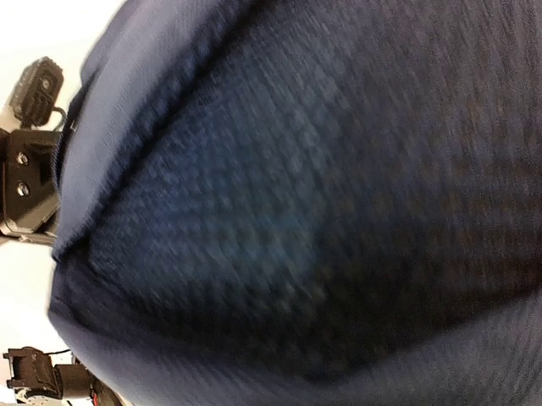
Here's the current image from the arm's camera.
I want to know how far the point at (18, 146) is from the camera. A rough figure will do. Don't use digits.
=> five inches
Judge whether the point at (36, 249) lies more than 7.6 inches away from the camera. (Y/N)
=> Y
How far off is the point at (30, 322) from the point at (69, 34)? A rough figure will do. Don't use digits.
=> twenty-three inches
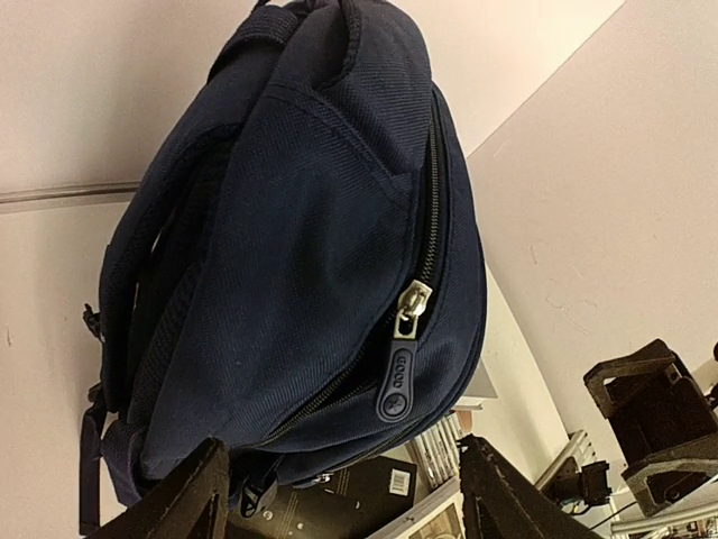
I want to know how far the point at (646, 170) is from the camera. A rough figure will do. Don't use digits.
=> twenty-three inches
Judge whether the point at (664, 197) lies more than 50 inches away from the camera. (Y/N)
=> N
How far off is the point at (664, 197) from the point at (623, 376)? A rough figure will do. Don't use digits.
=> twenty-four inches
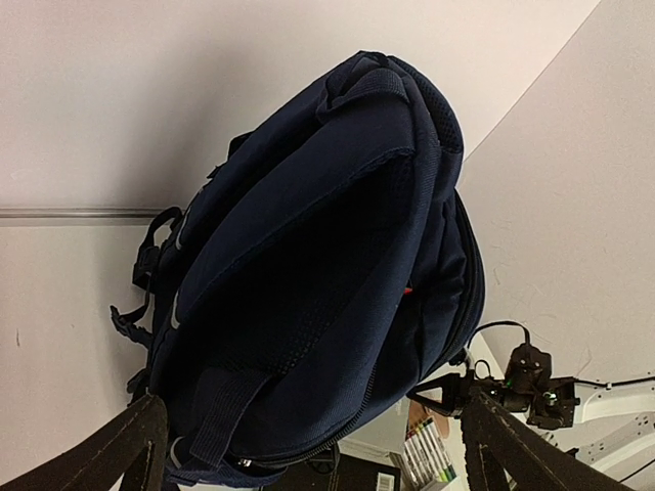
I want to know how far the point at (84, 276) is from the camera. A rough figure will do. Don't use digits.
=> seventeen inches
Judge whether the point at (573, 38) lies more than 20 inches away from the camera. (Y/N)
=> Y
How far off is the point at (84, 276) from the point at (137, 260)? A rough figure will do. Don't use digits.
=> three inches
